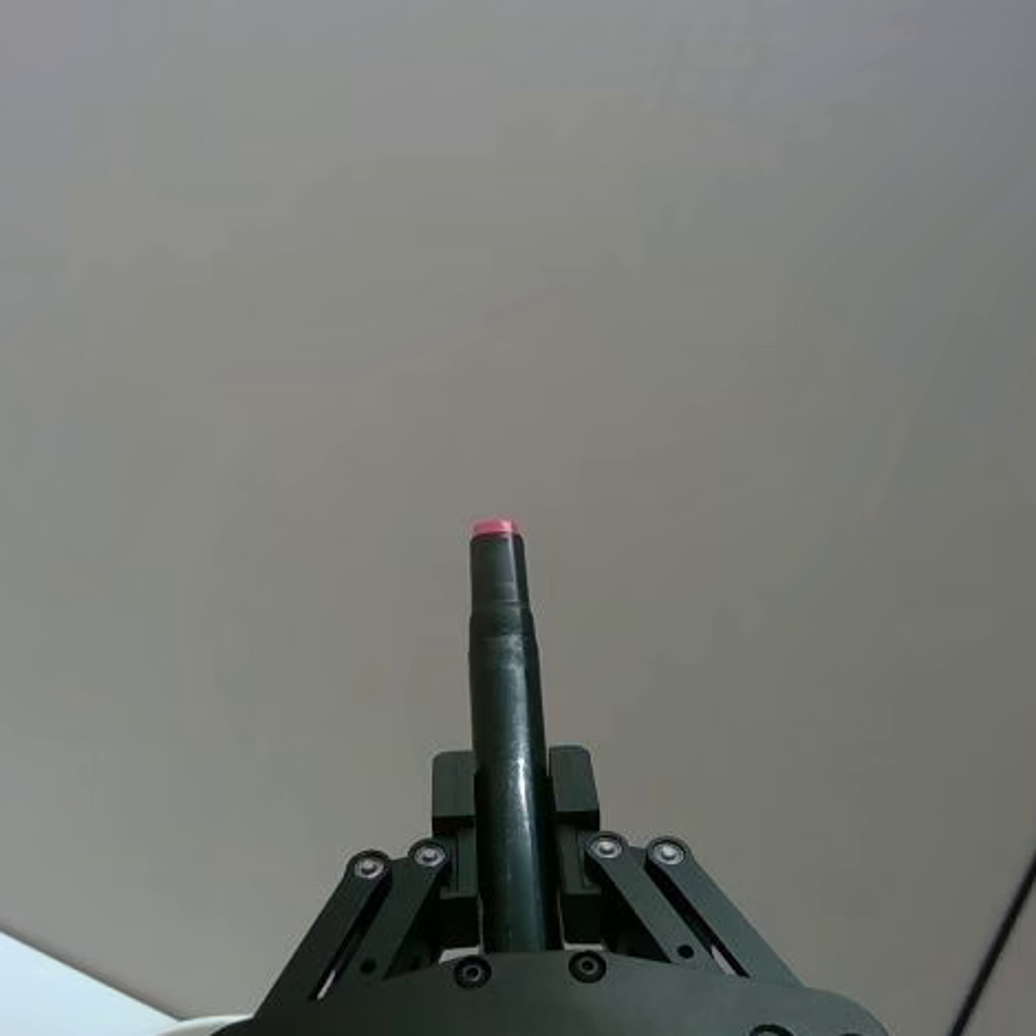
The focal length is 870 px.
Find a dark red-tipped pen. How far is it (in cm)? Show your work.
Location: (505, 684)
Endpoints: (474, 737), (543, 733)
Apparent size = √((543 - 474)² + (737 - 733)²) = 69 px
Real size ≈ 1.3 cm
Distance = focal length × real size / apparent size = 870 × 1.3 / 69 = 16.4 cm
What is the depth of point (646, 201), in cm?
29.0
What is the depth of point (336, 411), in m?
0.323
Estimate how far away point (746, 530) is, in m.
0.291
